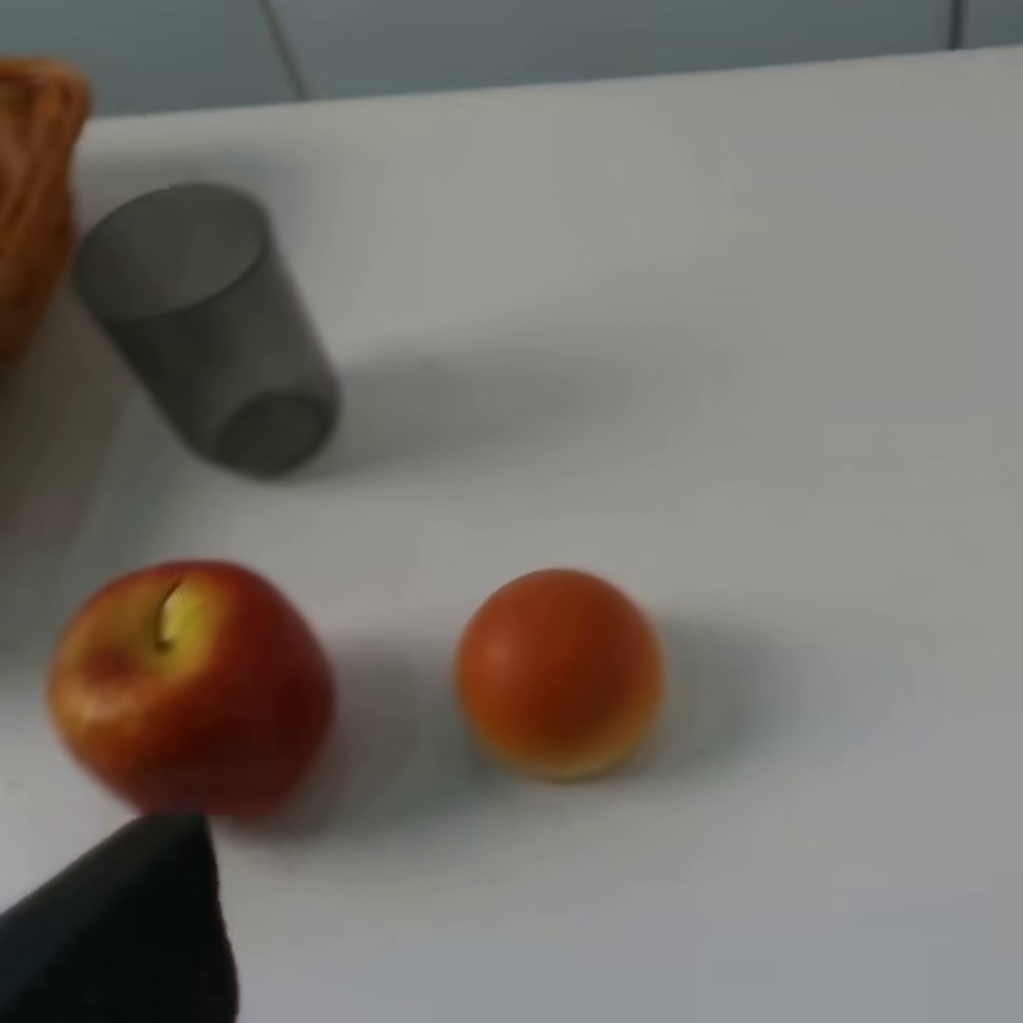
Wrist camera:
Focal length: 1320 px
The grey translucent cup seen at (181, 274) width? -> 6.3 cm
